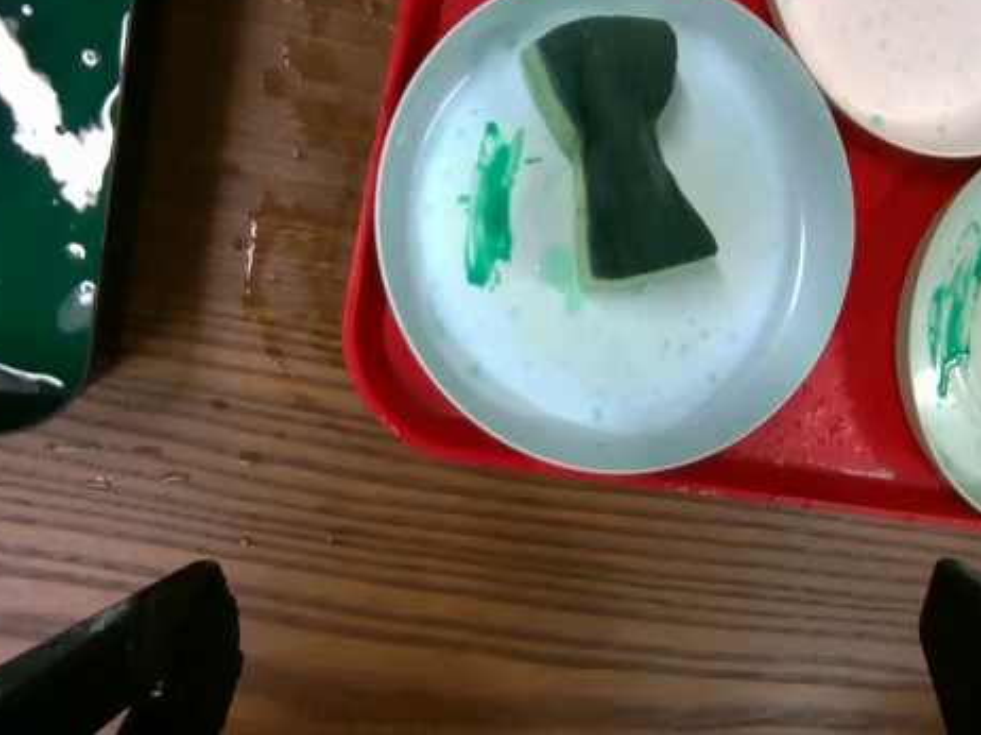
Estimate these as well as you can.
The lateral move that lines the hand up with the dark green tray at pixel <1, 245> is 7.3in left.
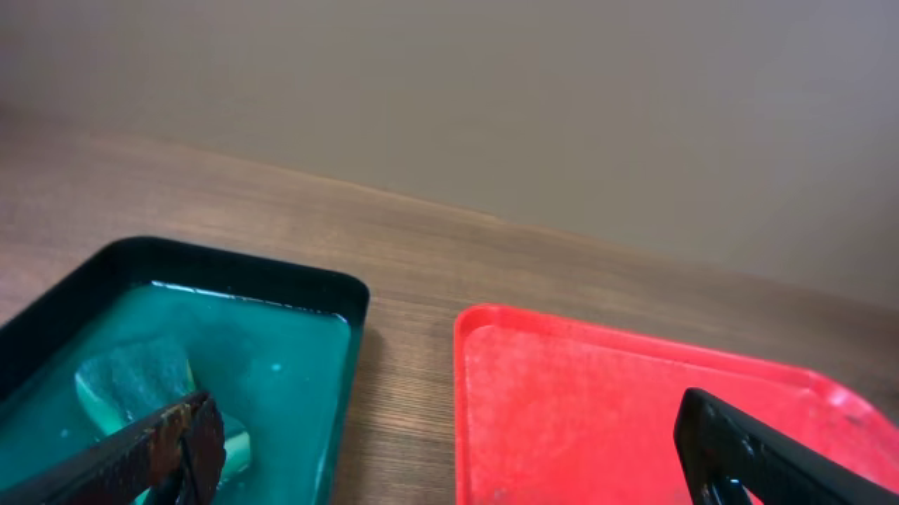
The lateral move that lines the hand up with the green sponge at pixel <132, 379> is 6.6in left.
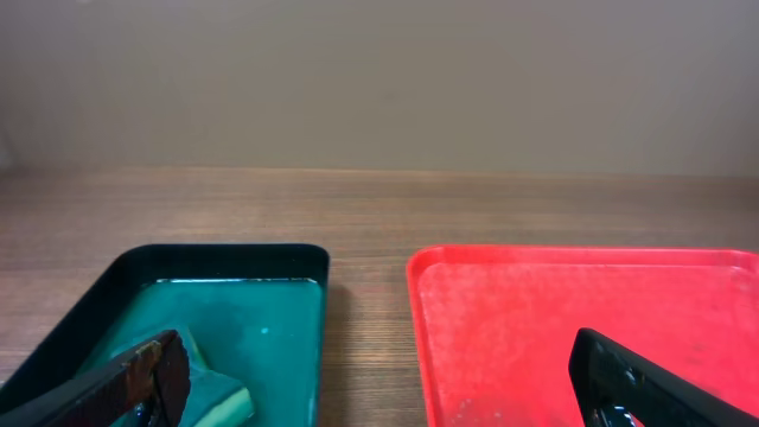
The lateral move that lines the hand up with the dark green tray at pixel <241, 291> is 5.0in left.
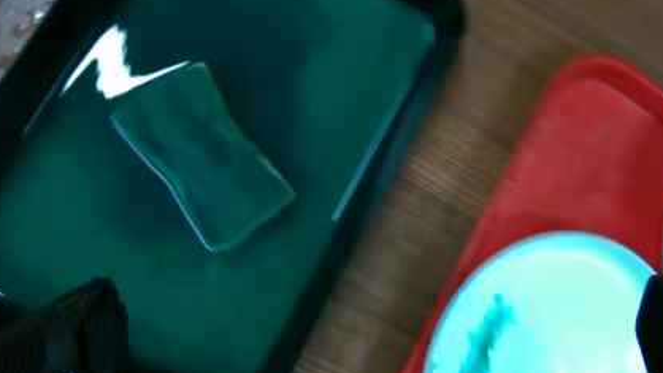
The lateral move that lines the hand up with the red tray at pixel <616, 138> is 6.3in right.
